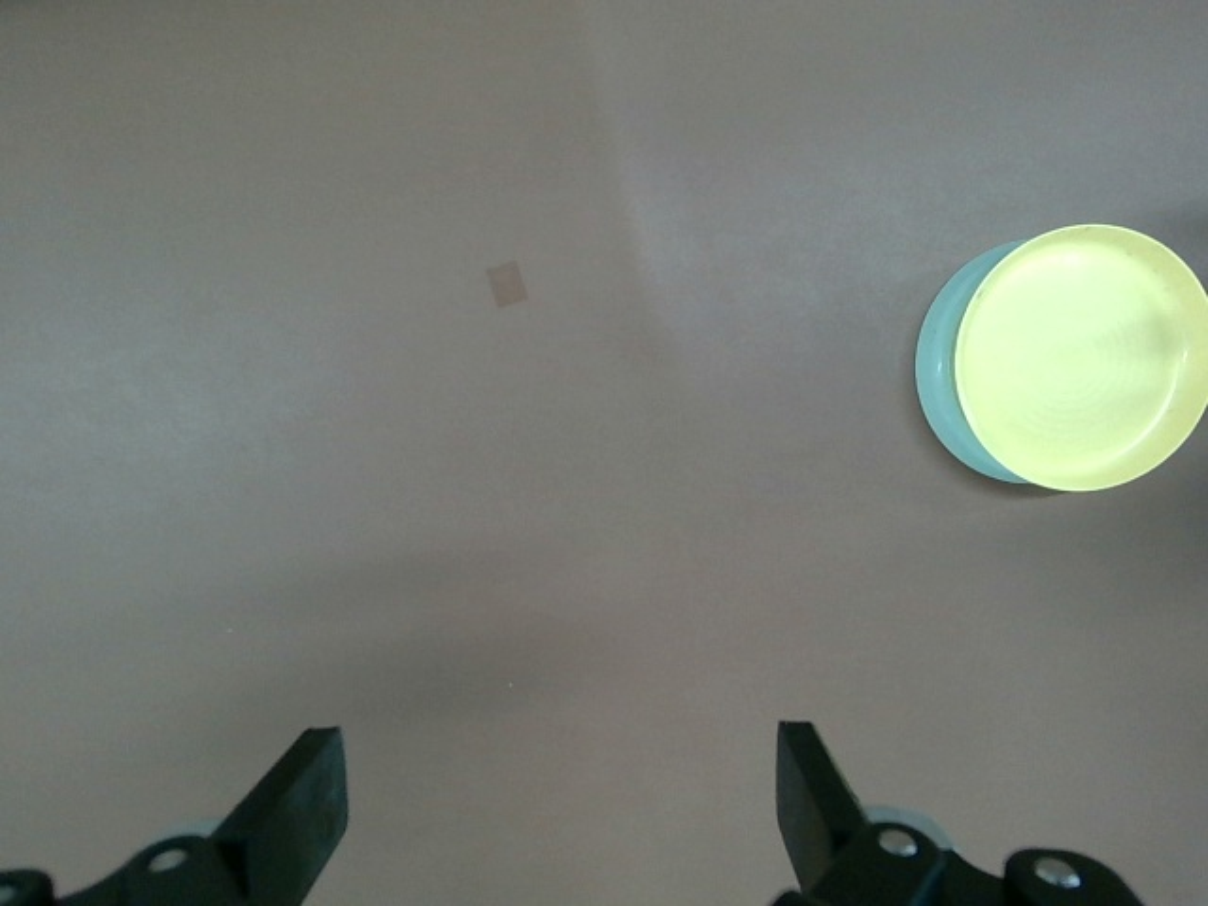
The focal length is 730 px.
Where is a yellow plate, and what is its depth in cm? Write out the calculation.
Pixel: (1080, 355)
Edges: (1061, 229), (1061, 491)
Apparent size = 491 − 229 = 262 px
Actual size ≈ 18.2 cm
Distance = focal length × actual size ÷ apparent size = 730 × 18.2 ÷ 262 = 50.7 cm
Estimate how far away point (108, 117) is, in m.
0.530
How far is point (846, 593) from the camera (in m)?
0.559
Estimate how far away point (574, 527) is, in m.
0.555
